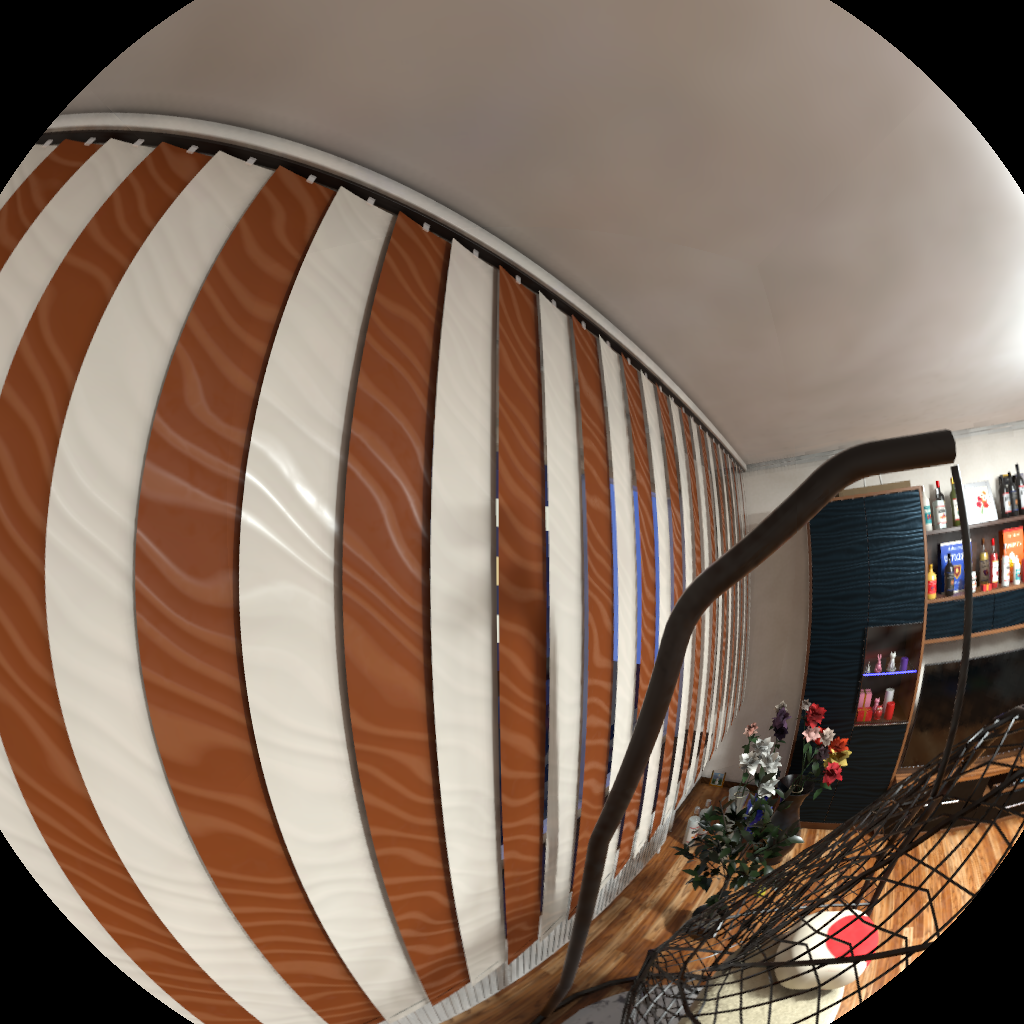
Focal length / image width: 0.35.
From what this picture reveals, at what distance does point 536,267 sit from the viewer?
0.663 metres

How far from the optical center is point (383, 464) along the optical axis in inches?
16.57

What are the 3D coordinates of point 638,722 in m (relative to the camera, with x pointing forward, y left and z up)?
(0.478, -0.197, -0.328)

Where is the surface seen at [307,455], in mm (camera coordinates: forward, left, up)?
(357, 228, 63)

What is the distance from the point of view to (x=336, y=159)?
34.0 cm

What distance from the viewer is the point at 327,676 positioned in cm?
34.2

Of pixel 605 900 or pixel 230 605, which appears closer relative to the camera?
pixel 230 605

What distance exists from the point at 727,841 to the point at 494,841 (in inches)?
38.03

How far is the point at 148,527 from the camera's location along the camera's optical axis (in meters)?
0.220

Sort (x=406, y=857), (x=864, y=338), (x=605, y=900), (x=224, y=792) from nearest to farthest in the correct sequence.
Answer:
(x=224, y=792)
(x=406, y=857)
(x=864, y=338)
(x=605, y=900)

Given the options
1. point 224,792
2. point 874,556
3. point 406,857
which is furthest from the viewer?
point 874,556

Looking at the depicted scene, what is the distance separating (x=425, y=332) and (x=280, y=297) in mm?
222

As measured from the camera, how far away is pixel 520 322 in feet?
2.097

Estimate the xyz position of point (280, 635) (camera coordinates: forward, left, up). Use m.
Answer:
(0.309, 0.240, -0.128)

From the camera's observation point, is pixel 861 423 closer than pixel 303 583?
No

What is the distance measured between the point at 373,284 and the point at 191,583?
1.479 feet

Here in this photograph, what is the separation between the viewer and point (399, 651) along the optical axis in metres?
0.408

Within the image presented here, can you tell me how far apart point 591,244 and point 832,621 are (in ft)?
7.056

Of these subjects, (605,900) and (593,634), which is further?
(605,900)

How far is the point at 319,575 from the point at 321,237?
0.456 metres

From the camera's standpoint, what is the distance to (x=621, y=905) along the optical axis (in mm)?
1007

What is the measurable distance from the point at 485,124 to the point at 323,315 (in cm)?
39.9

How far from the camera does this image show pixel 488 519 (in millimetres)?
535
